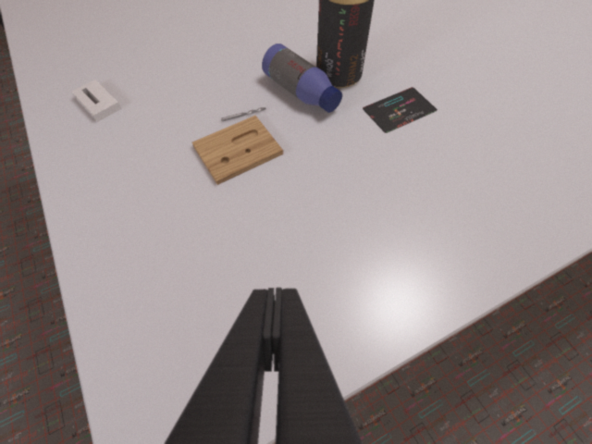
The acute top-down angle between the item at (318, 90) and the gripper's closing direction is 49 deg.
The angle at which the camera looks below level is 59 deg.
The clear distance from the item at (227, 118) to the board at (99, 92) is 139 millimetres.
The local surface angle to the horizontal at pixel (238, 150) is 0 deg.
